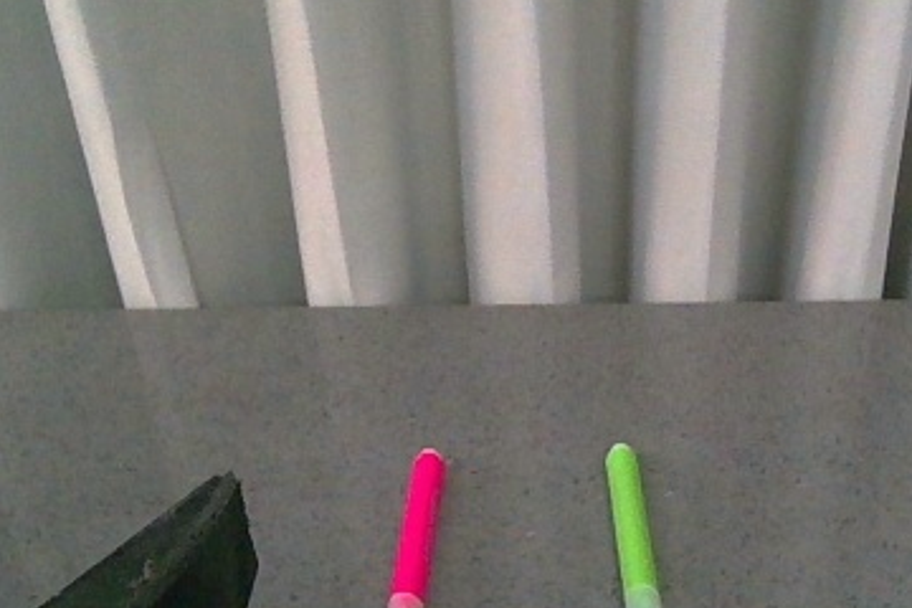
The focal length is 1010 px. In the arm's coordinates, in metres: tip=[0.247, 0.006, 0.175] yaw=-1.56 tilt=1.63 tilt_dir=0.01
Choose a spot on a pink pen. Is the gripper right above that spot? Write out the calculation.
Pink pen: pixel (414, 561)
Where the gripper would land: below the image
Gap right in the image ~ -0.083 m
Gap up in the image ~ 0.268 m
Image right, in the arm's axes = (cos(yaw), sin(yaw)) = (cos(-1.56), sin(-1.56)) = (0.011, -1.000)
Image up, in the arm's axes = (-sin(yaw), cos(yaw)) = (1.000, 0.011)
Move = gap right * image right + gap up * image up = -0.083 * (0.011, -1.000) + 0.268 * (1.000, 0.011) = (0.267, 0.086) m
New position = tip + move = (0.247, 0.006) + (0.267, 0.086) = (0.514, 0.092) m
Length of the move = sqrt(0.267**2 + 0.086**2) = 0.281 m
Lined up (within 0.02 m)? 0.281 >= 0.02, so no
